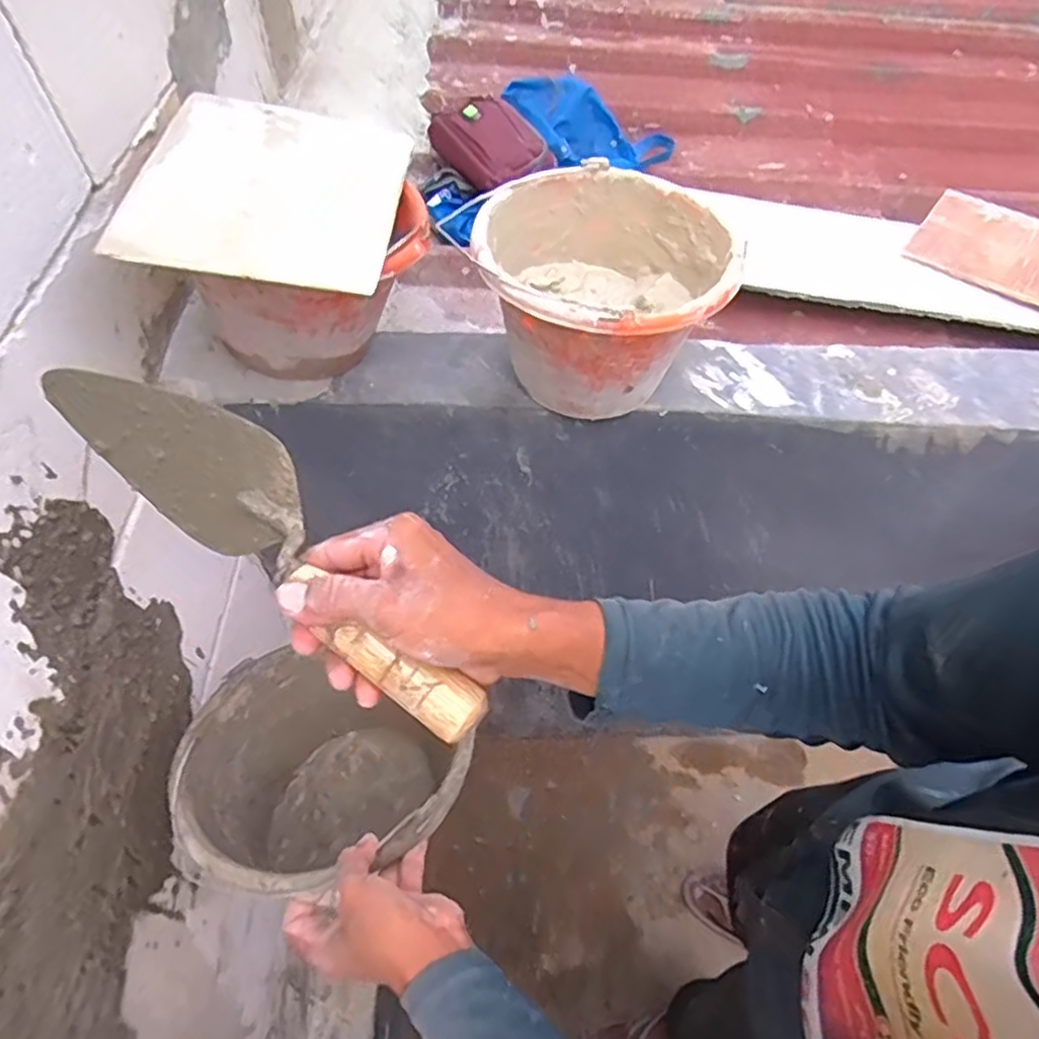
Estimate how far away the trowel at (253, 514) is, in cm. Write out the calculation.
Edges: (66, 367), (488, 708)
Real size ≈ 31.8 cm
Size in pixels = √((488 − 66)² + (708 − 367)²) = 543 px
Focal length ≈ 690 px
Distance = focal length × real size ÷ size in pixels = 690 × 31.8 ÷ 543 = 40.4 cm
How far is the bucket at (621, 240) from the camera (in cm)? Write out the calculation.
Edges: (468, 252), (745, 252)
Real size ≈ 27.1 cm
Size in pixels = 745 − 468 = 277 px
Distance = focal length × real size ÷ size in pixels = 690 × 27.1 ÷ 277 = 67.5 cm
